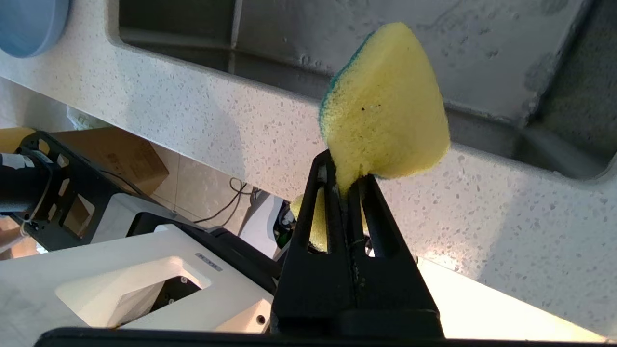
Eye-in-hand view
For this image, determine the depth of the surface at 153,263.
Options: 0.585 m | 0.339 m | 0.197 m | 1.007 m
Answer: 0.339 m
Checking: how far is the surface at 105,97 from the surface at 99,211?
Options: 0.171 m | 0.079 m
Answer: 0.171 m
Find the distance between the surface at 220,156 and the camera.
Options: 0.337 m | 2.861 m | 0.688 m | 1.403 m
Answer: 0.337 m
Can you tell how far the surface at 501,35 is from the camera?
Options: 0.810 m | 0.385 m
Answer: 0.385 m
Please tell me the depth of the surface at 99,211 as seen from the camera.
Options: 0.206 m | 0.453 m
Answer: 0.453 m
